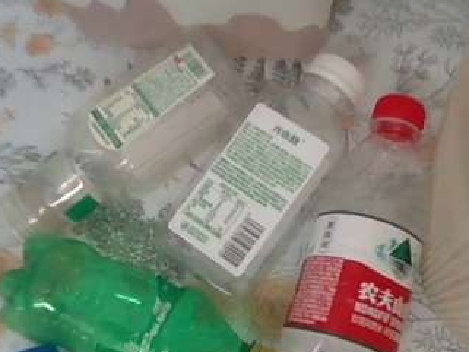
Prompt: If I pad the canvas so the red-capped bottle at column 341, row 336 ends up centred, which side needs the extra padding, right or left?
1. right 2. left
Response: 1.

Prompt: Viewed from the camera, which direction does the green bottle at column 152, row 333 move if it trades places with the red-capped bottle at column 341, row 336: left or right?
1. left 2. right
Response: 2.

